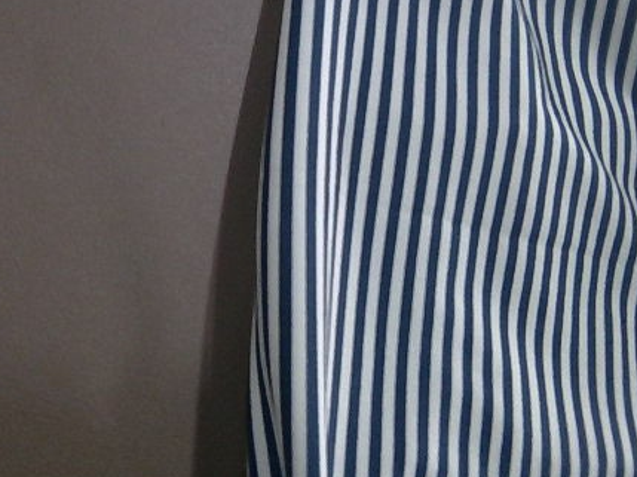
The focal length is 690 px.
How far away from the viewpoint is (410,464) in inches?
7.39

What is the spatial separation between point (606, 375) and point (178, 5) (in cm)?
16.9

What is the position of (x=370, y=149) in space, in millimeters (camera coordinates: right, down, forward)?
(15, -25, 198)

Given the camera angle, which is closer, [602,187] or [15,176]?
[15,176]

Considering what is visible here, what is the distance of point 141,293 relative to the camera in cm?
16.5

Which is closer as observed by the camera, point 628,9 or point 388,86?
point 388,86

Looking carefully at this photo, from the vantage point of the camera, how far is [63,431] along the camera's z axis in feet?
0.501

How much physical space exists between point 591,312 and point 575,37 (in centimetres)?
9.0

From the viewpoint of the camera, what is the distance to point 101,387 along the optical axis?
15.7 cm

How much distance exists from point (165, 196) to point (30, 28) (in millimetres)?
52

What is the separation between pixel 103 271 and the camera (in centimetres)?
16.1

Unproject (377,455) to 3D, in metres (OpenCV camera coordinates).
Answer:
(0.016, 0.057, 0.185)

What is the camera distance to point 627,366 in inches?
8.90

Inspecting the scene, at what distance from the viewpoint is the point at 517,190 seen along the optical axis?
0.701 feet

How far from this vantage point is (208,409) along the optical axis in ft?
0.550

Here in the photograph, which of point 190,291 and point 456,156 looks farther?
point 456,156

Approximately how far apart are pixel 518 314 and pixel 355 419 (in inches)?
2.45

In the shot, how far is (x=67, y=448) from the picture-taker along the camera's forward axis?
0.152 meters

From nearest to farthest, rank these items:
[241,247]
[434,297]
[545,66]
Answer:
[241,247]
[434,297]
[545,66]

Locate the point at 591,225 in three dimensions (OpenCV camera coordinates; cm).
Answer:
(8.6, -0.4, 22.5)

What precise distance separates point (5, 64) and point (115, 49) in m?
0.027

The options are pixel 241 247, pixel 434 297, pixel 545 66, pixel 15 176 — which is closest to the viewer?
pixel 15 176
